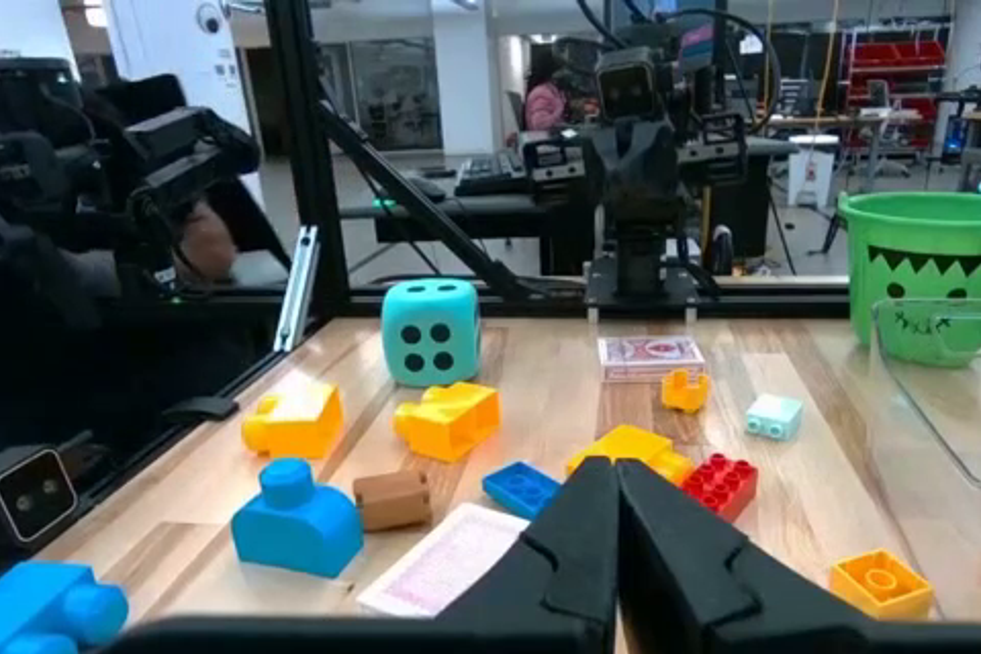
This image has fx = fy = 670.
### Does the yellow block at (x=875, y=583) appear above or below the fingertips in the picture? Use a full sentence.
The yellow block at (x=875, y=583) appears below the fingertips in the picture.

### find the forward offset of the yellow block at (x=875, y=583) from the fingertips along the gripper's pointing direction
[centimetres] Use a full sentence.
The axial distance from the jaws to the yellow block at (x=875, y=583) is 16.4 centimeters.

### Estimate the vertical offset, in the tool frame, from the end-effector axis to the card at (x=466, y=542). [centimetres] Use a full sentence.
The TCP, moving up or down in gripper coordinates to center on the card at (x=466, y=542), needs to go 15.5 centimeters down.

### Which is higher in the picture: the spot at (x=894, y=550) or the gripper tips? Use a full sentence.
In the picture, the gripper tips appear higher than the spot at (x=894, y=550).

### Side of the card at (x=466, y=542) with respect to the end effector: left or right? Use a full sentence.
Relative to my fingers, the card at (x=466, y=542) is on my left.

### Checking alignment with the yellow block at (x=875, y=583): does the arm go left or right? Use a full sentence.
Relative to the end effector, the yellow block at (x=875, y=583) falls on the right.

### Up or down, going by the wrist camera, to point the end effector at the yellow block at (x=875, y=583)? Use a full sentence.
In my own camera frame, to point at the yellow block at (x=875, y=583) I have to go down.

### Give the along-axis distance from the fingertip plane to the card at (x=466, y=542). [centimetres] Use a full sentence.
The fingertips would draw level with the card at (x=466, y=542) after a forward move of 20.4 centimeters.

